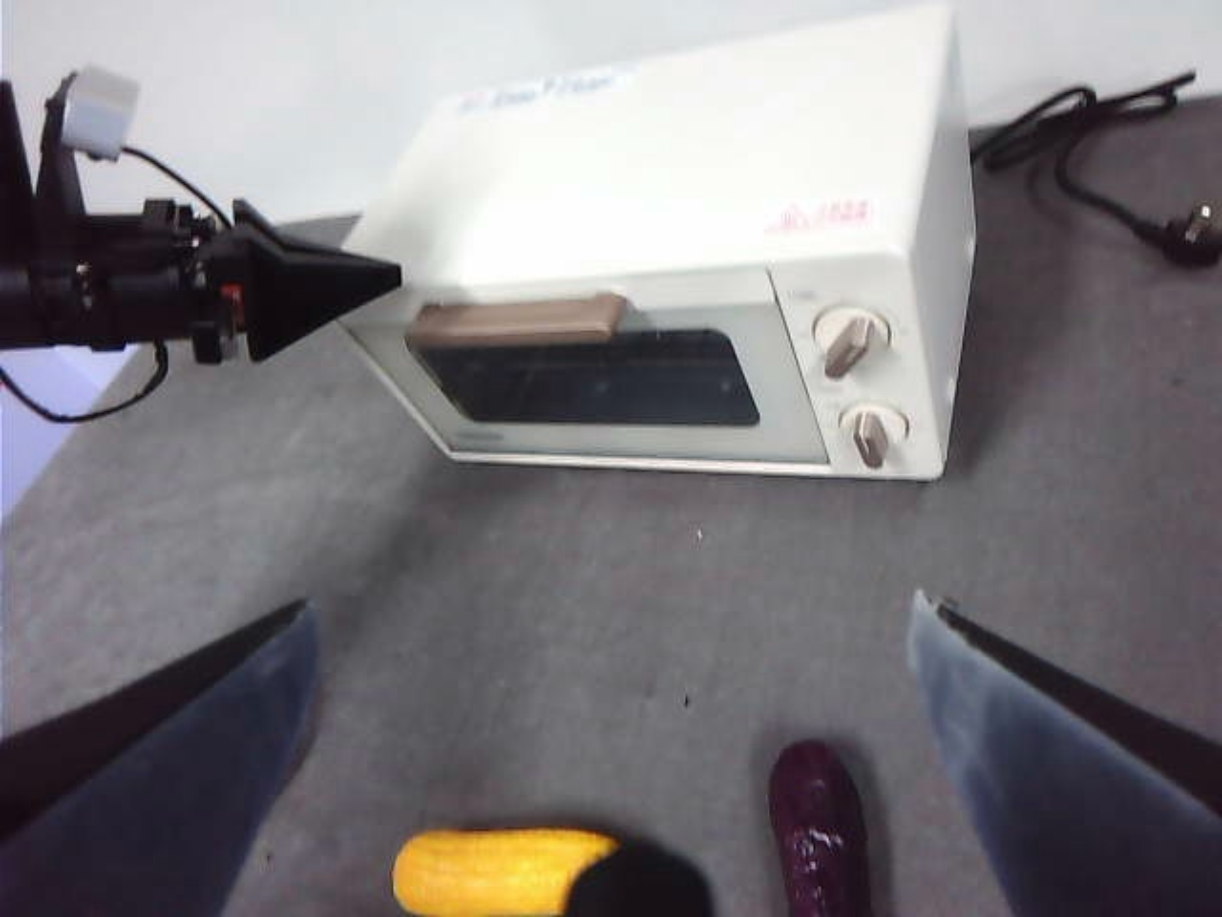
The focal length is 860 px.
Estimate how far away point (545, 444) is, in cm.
61.1
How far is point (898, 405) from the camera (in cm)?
45.8
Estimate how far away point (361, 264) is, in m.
0.467
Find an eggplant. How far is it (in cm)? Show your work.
Pixel: (820, 833)
Opposite edges: (774, 835), (863, 825)
Apparent span = √((863 - 774)² + (835 - 825)²) = 90 px
True span ≈ 4.2 cm
Distance from the camera = focal length · true span / apparent span = 860 · 4.2 / 90 = 40.1 cm
